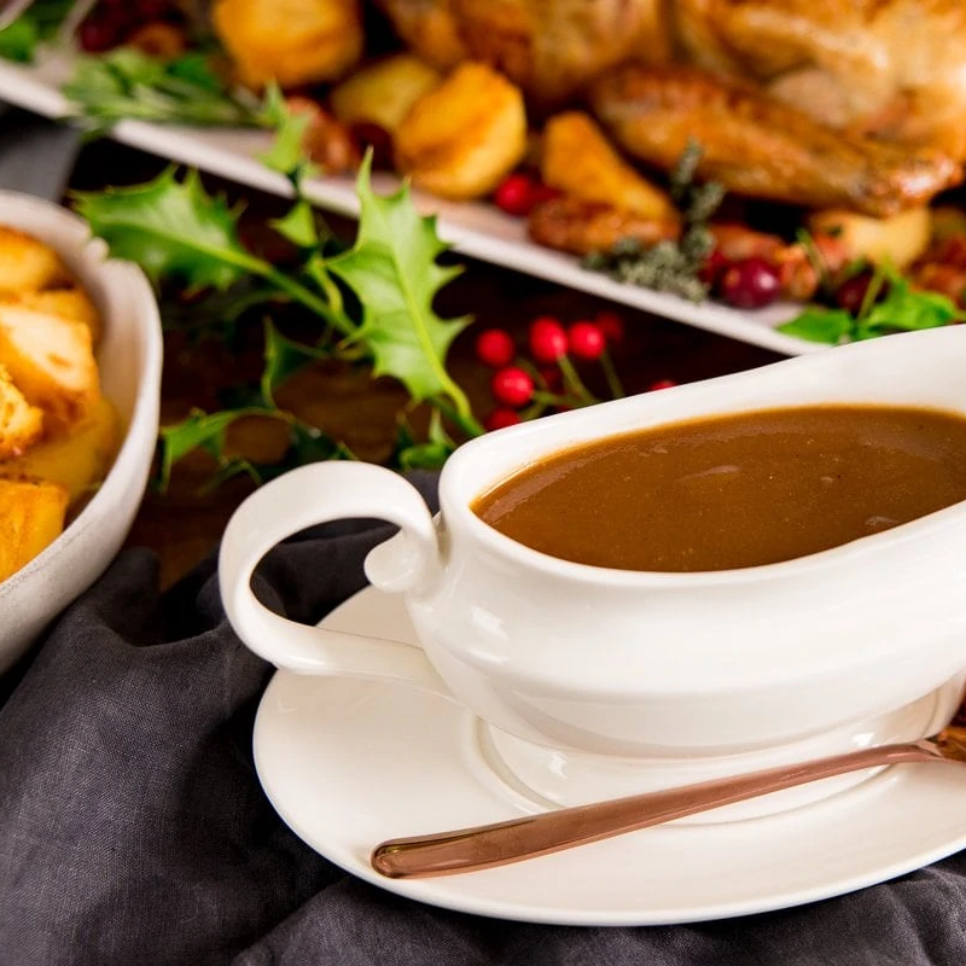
Query: gripper aperture needed for the roast potato @ 463,133?
Result: 3.8 centimeters
Query: For the log: distance between the roast potato @ 463,133 and the white saucer @ 614,880?
Result: 31.1 centimeters
Query: Identify the one closer to the camera: the white gravy boat @ 705,620 or the roast potato @ 463,133.
Result: The white gravy boat
